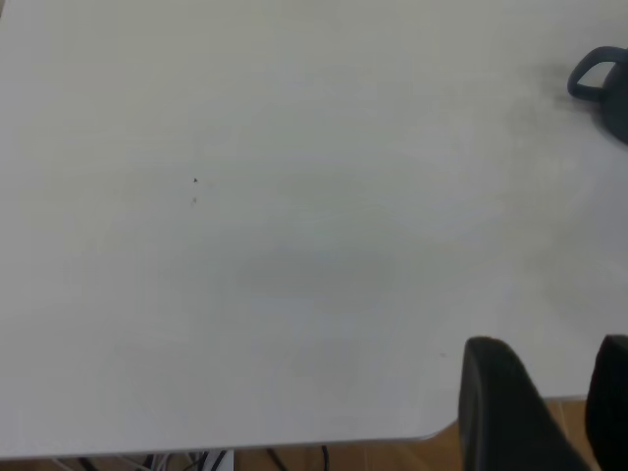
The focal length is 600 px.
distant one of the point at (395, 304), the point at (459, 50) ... The point at (459, 50)
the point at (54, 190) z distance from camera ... 54.6 cm
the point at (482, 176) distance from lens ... 54.6 cm
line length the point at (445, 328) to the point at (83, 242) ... 31.6 cm
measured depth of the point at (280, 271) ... 51.0 cm
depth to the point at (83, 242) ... 52.3 cm
